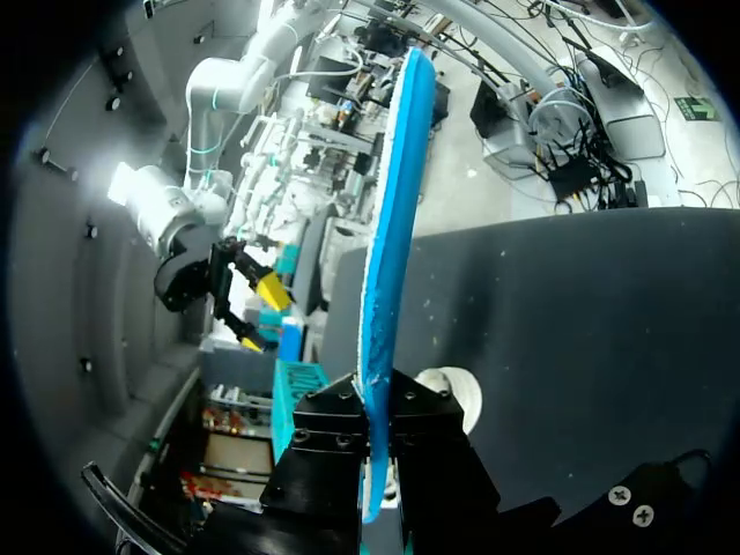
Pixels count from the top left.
In this photo, of the surface at (274, 105) and the surface at (408, 384), the more distant one is the surface at (274, 105).
Looking through the camera, the surface at (295, 186) is about 4.5 m away.
distance from the insole near (387, 231) to the surface at (295, 186) is roughly 5.1 m
In the real scene, the surface at (259, 198) and the surface at (261, 401) are separated by 3.4 m, point to point.
The real-world distance between the surface at (334, 360) and the surface at (408, 384) is approximately 0.6 m.
In this image, the depth of the surface at (261, 401) is roughly 3.6 m.
